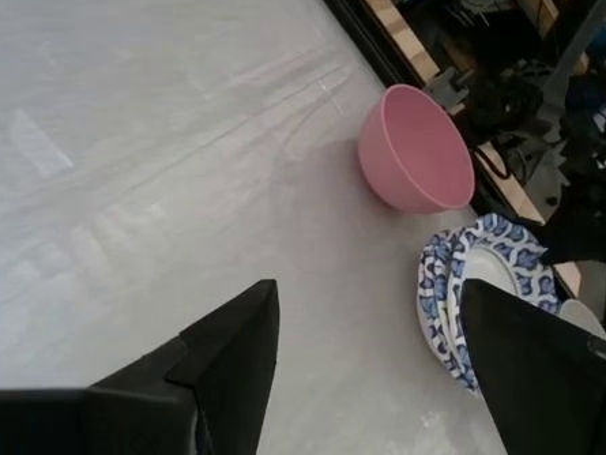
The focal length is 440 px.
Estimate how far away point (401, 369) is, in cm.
42.2
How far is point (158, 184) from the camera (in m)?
0.33
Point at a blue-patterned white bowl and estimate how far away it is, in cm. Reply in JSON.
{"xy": [499, 236], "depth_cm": 50.1}
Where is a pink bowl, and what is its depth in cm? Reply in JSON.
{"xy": [414, 157], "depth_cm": 53.2}
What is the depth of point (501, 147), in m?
0.61
